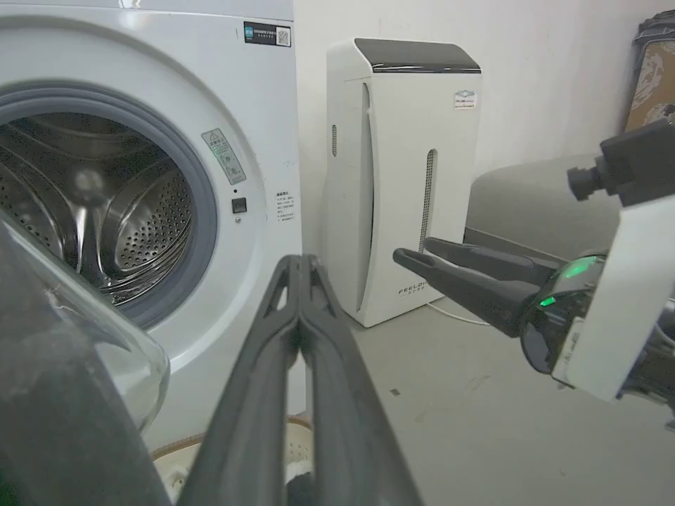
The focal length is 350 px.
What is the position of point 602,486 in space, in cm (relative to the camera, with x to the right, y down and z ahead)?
(47.2, 41.7, 63.0)

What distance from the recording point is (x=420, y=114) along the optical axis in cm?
80.5

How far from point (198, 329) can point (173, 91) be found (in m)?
0.35

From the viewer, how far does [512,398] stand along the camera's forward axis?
817 mm

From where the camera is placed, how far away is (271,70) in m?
0.45

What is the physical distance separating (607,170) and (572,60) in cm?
160.9

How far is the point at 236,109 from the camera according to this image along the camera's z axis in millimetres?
436

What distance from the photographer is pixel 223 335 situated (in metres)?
0.54

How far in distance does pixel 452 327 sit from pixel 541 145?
91.4 centimetres

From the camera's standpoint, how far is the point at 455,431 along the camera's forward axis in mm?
734

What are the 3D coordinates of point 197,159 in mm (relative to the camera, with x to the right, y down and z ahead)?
(-191, -126, 446)

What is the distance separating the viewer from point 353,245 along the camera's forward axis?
956 millimetres

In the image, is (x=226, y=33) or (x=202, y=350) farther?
(x=202, y=350)

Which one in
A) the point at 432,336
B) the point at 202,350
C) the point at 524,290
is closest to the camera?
the point at 524,290

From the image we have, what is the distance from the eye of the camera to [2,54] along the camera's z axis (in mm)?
299

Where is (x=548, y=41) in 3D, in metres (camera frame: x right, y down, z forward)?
(0.755, -0.760, 1.243)

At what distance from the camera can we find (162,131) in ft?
1.34

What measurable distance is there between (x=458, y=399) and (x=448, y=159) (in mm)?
586

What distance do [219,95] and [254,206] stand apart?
163mm

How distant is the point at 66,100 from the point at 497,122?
4.292ft

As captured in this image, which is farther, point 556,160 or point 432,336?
point 556,160

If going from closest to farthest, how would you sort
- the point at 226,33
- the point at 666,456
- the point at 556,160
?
the point at 226,33 → the point at 666,456 → the point at 556,160

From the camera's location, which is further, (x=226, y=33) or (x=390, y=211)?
(x=390, y=211)
